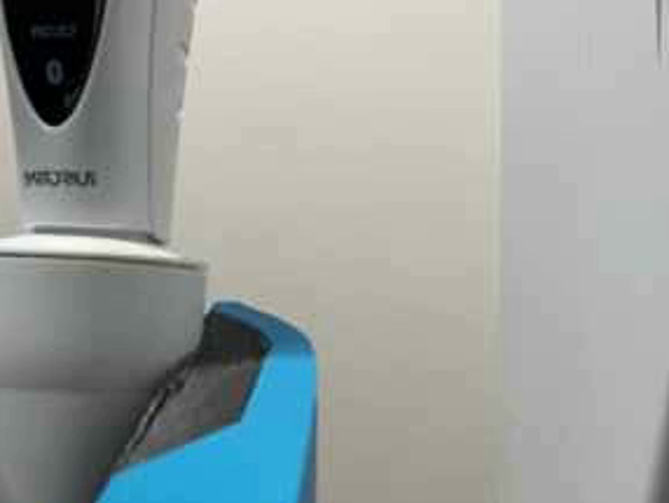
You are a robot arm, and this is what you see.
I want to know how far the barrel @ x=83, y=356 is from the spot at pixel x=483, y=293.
74.7 cm
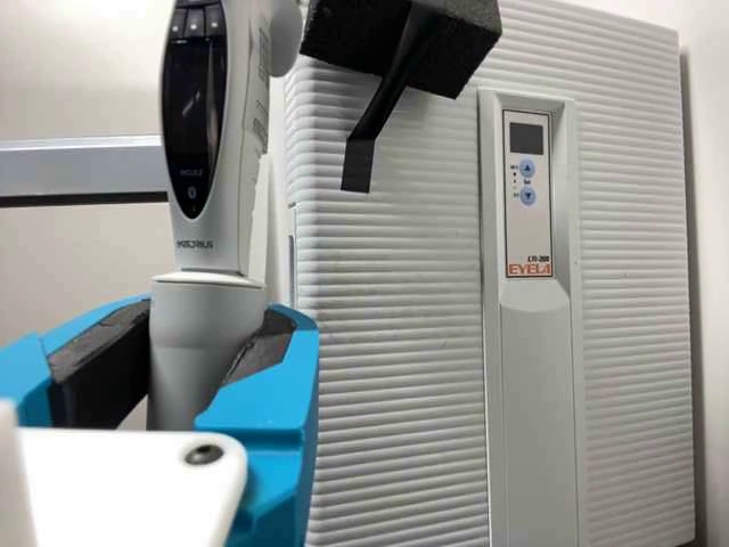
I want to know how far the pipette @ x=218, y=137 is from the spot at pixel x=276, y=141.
28.3 cm
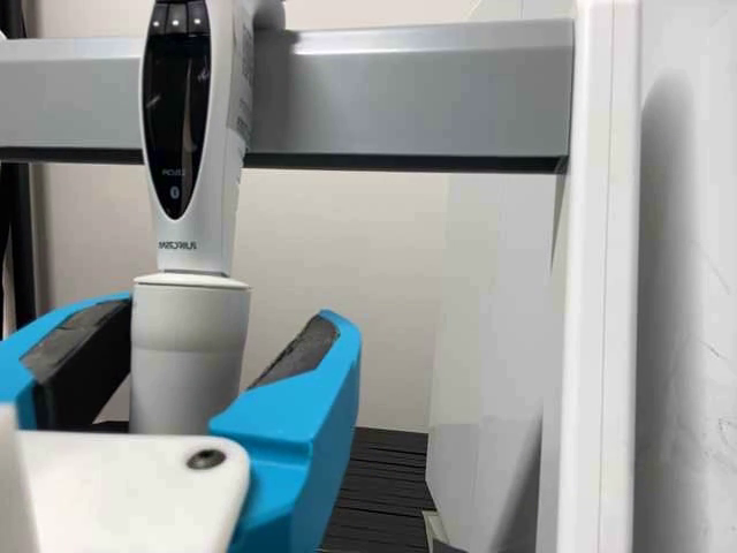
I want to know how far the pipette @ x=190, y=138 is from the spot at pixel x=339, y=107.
5.6 cm
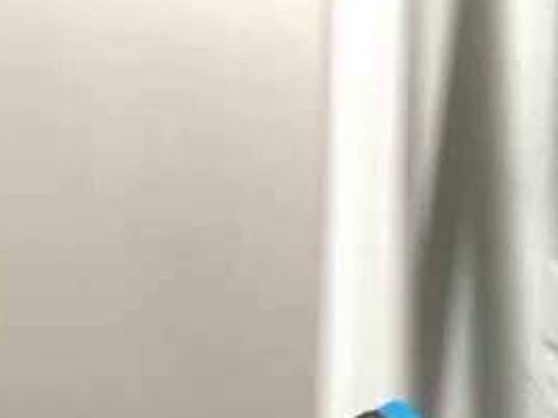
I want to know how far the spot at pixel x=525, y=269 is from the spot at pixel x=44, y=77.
65.6 cm
